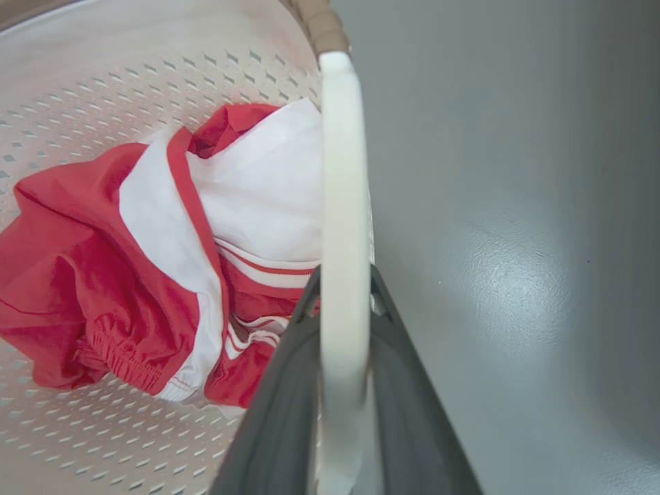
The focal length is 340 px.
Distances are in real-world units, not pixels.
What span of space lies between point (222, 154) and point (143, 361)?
118 millimetres

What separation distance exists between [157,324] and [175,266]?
0.123ft

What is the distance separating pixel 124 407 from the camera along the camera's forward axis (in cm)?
20.9

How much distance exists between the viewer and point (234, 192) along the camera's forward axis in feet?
0.584

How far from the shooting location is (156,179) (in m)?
0.165

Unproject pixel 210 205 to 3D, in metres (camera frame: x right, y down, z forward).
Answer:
(-0.062, -0.022, 0.176)

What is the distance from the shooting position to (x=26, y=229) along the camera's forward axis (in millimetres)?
195

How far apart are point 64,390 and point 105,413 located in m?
0.033

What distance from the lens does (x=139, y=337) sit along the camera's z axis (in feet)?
0.589

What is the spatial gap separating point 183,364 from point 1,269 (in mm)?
124

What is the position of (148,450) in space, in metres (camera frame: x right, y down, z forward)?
(-0.104, 0.117, 0.191)

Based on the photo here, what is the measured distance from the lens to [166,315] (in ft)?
0.620

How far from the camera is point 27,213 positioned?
0.650 feet

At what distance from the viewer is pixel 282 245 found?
0.175m

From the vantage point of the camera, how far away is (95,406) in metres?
0.208

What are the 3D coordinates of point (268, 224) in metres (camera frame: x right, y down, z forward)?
(-0.031, -0.012, 0.174)

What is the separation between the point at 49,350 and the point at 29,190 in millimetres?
98
